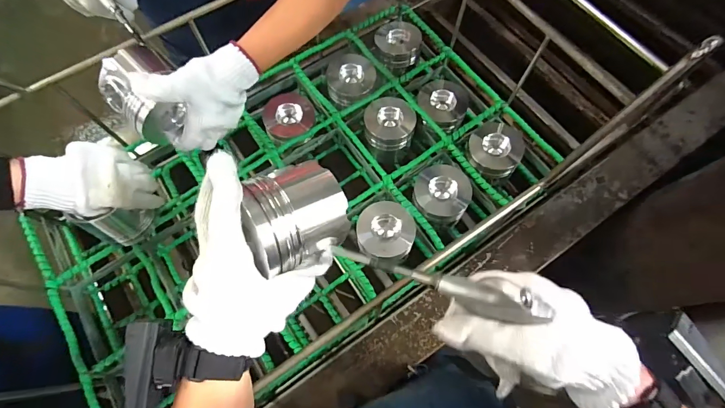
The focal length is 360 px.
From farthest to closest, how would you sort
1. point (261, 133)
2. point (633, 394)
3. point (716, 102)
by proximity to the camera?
1. point (716, 102)
2. point (261, 133)
3. point (633, 394)

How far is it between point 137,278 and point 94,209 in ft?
0.750

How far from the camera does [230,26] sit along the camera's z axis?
0.583 metres

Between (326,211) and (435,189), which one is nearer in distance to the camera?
(326,211)

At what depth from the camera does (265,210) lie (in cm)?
30.0

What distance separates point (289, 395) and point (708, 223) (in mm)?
725

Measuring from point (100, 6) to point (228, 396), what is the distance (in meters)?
0.540

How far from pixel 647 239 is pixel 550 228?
26.8 centimetres

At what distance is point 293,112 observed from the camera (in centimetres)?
67.1

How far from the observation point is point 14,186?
0.418 meters

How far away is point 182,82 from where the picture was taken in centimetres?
43.8

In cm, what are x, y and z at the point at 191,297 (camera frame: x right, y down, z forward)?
(-14.9, 8.1, 31.4)

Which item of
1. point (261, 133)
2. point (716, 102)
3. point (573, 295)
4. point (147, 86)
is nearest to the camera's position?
point (573, 295)

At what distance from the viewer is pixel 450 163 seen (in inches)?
26.26

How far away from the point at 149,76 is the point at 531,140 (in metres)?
0.586

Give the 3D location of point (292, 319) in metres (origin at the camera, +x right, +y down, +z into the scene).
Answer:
(-0.119, 0.195, 0.613)

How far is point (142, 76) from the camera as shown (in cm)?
42.0

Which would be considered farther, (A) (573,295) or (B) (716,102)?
(B) (716,102)

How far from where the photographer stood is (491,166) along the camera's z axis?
65.5 cm

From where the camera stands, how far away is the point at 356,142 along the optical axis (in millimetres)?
635

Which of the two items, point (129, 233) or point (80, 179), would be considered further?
point (129, 233)

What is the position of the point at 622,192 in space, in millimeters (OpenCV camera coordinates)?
(483, -22, 672)

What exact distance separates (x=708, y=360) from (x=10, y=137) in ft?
6.773
